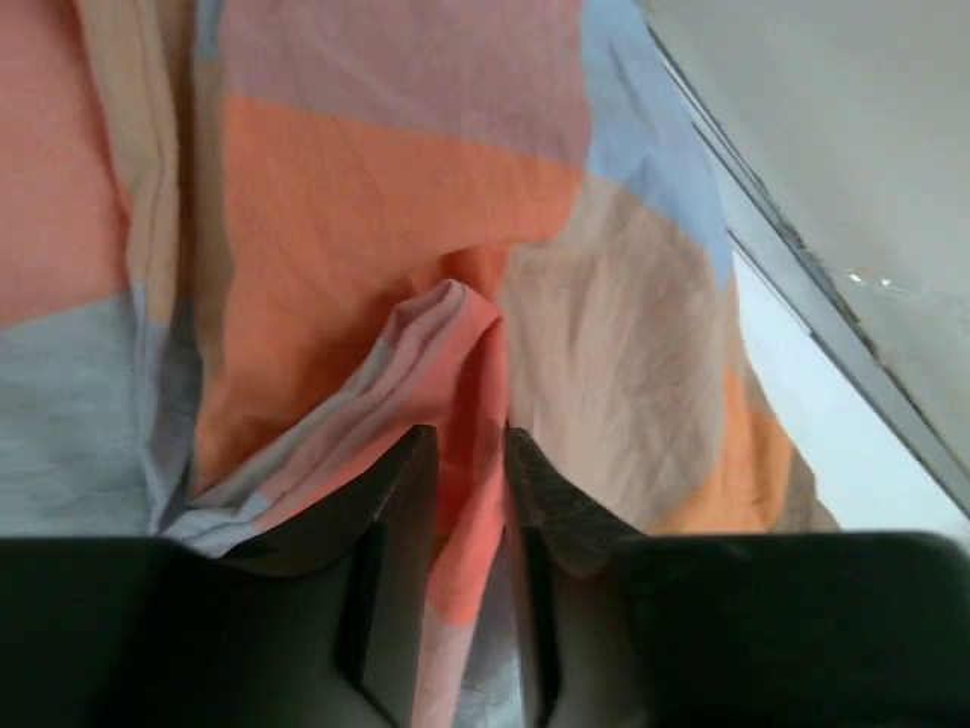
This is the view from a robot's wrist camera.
Quick one: depth of the cloth near x=358, y=220?
Roughly 5.8 inches

The cloth near x=358, y=220 - right of the hand or not?
No

